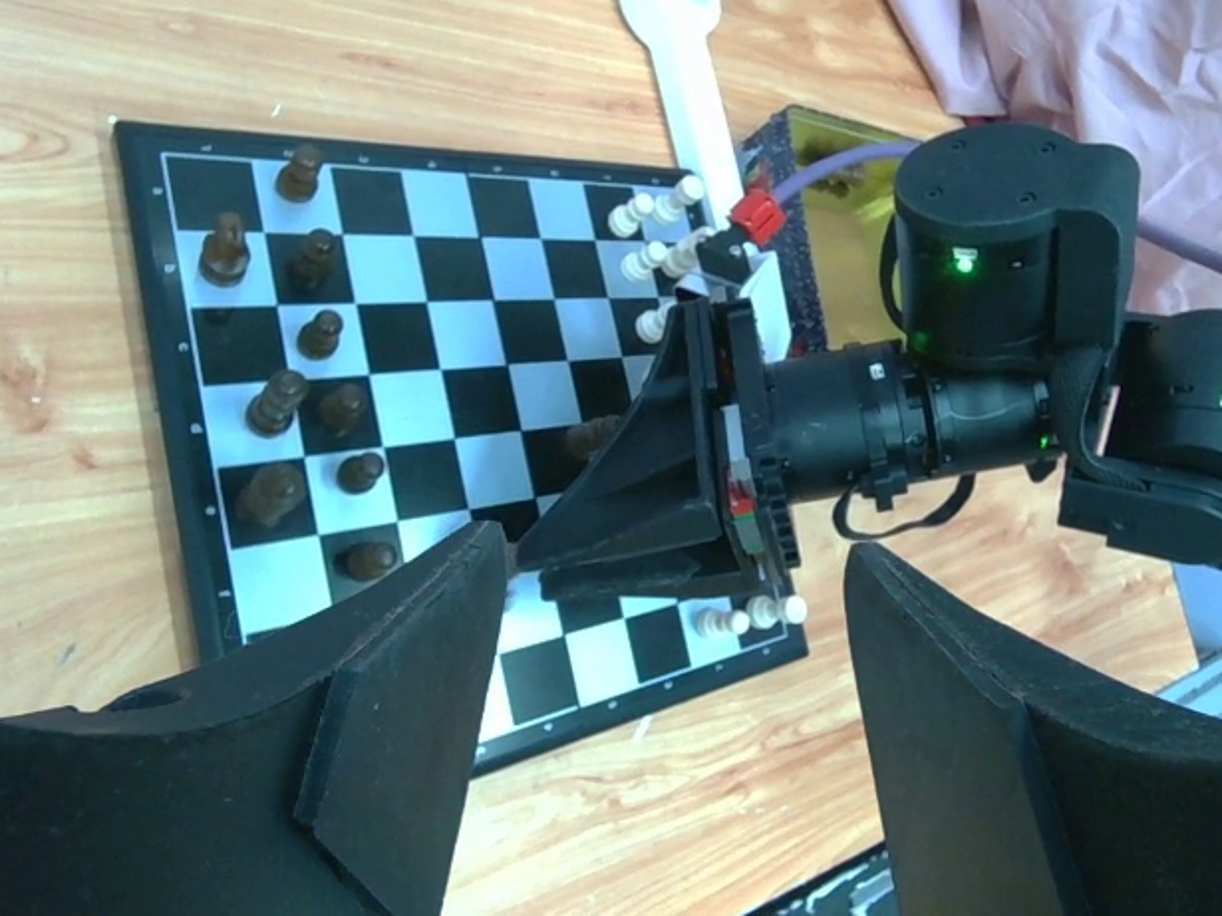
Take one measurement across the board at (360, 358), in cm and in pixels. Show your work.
Actual size: about 22.4 cm
Opposite edges: (157, 391), (641, 313)
Size in the image = sqrt((641 - 157)^2 + (391 - 313)^2) = 490 px
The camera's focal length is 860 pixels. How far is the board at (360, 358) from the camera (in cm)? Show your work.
Depth = focal length * actual size / size in the image = 860 * 22.4 / 490 = 39.3 cm
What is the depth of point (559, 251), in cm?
43.0
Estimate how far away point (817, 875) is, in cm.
45.5
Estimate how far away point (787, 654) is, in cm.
45.5
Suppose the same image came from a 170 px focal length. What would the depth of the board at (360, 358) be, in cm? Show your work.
Depth = focal length * actual size / size in the image = 170 * 22.4 / 490 = 7.8 cm
